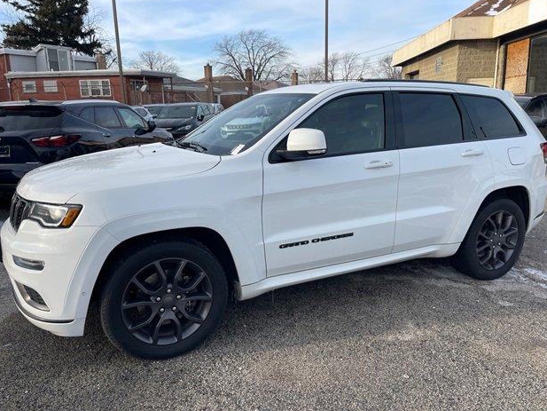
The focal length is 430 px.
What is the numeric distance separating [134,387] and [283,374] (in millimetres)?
908

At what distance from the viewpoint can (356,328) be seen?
3.24 m

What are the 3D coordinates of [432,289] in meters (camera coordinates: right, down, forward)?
(1.43, 0.76, 3.90)

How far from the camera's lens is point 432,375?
270 cm

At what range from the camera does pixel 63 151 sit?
5.75 metres

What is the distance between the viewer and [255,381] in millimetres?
2657

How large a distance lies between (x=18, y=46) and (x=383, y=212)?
50019mm

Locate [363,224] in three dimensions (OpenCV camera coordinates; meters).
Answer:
(0.69, 0.14, 3.31)

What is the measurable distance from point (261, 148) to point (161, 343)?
1456 mm

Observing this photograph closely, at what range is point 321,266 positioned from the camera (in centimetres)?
325

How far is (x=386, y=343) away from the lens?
3.05 meters

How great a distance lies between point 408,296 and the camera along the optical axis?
3769 mm

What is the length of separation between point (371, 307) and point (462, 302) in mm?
793

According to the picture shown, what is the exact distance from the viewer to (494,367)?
9.11ft

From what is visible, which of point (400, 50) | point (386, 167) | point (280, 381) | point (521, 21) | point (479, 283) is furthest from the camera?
point (400, 50)

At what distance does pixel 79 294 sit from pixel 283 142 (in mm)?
1626

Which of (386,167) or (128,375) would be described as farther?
(386,167)

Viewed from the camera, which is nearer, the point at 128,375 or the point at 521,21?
the point at 128,375

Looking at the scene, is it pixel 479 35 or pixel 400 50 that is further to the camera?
pixel 400 50

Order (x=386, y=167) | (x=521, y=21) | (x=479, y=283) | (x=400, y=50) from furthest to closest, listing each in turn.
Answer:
1. (x=400, y=50)
2. (x=521, y=21)
3. (x=479, y=283)
4. (x=386, y=167)

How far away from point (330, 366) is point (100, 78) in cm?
3326

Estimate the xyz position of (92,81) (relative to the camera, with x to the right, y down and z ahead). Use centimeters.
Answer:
(-1328, -912, 3159)

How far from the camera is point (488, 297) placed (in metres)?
3.76
